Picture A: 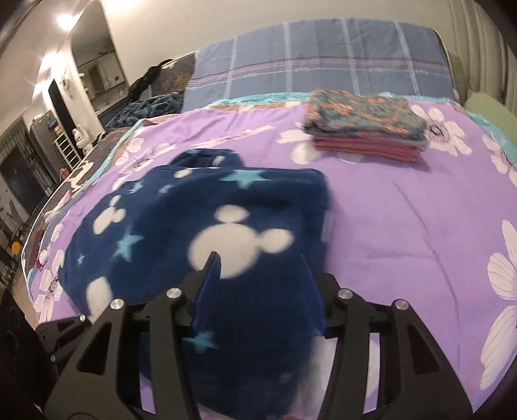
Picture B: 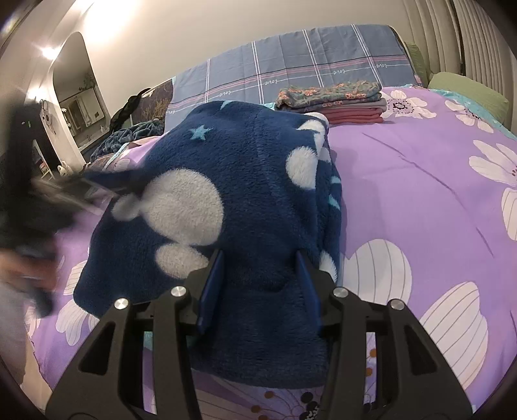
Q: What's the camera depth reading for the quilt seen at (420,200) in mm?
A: 137 mm.
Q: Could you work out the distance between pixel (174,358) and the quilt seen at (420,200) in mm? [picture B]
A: 205 mm.
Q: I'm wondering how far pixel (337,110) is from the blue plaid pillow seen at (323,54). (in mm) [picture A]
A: 722 mm.
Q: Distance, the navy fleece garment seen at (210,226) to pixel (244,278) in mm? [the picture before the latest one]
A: 70 mm.
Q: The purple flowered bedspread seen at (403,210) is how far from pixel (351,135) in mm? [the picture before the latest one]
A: 148 mm.
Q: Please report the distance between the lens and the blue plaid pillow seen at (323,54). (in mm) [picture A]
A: 720 mm.
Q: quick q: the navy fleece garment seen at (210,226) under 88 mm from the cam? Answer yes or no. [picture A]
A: No.
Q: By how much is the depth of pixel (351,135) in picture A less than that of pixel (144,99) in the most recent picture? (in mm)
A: 890 mm.
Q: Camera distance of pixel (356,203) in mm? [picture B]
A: 168 mm.
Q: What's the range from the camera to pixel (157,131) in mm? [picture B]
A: 1116 mm.
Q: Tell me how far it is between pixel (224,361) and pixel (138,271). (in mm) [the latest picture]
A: 77 mm.
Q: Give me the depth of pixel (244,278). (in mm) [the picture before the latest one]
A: 158 mm.
